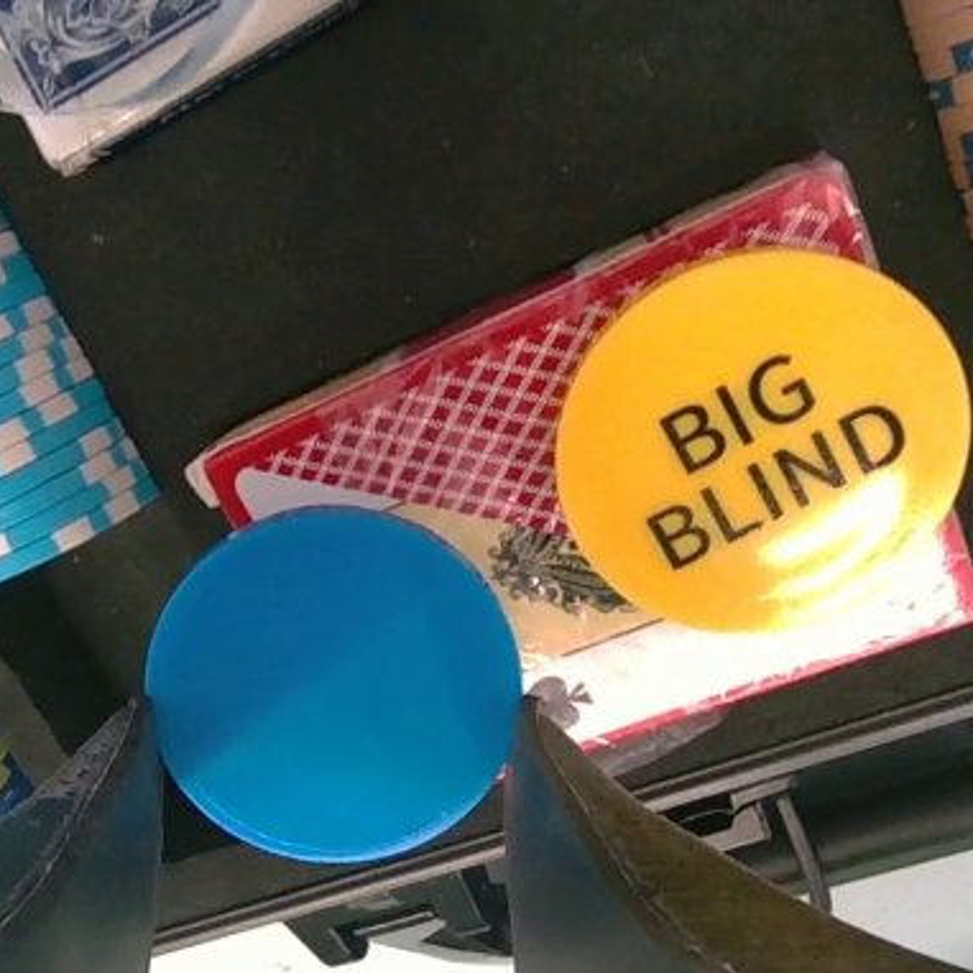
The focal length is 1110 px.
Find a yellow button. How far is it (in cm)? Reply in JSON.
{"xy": [764, 427], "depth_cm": 13.6}
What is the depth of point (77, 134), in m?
0.143
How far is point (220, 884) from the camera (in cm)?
20.2
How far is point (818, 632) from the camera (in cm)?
15.1
